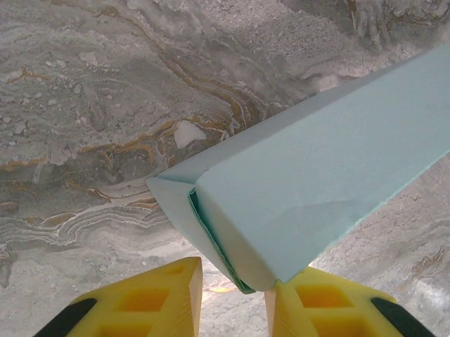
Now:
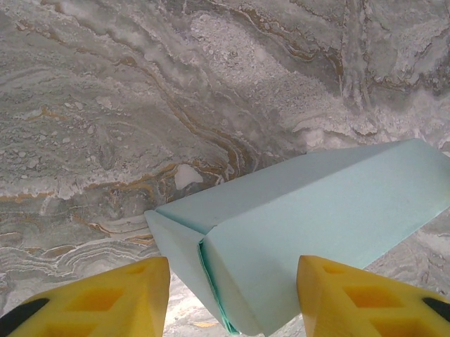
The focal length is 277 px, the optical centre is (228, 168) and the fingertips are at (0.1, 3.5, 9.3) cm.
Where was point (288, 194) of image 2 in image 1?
[285, 128]
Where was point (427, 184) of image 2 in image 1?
out of view
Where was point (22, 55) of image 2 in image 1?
out of view
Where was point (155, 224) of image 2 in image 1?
[156, 186]
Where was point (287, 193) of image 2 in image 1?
[285, 127]
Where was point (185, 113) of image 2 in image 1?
[179, 65]
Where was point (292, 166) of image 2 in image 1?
[296, 108]
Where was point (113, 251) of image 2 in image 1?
[116, 217]
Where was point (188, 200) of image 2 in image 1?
[191, 159]
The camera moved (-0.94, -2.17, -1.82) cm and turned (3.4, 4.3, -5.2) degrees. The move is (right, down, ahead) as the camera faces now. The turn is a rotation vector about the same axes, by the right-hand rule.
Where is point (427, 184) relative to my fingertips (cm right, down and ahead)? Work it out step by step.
Match in image 1: out of view, so can't triangulate
Estimated depth ~ 14.6 cm
Right of the camera ~ 10.7 cm
Down from the camera ~ 0.8 cm
Offset = (right, down, depth) - fingertips = (10.7, 0.8, 14.6) - (0.1, 3.5, 9.3) = (10.6, -2.7, 5.3) cm
If I closed now, would that point be between the fingertips? no
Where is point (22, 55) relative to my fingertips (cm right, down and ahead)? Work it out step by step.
Match in image 1: out of view, so can't triangulate
Estimated depth ~ 16.5 cm
Right of the camera ~ -12.5 cm
Down from the camera ~ -6.9 cm
Offset = (right, down, depth) - fingertips = (-12.5, -6.9, 16.5) - (0.1, 3.5, 9.3) = (-12.6, -10.4, 7.2) cm
If I closed now, would that point be between the fingertips? no
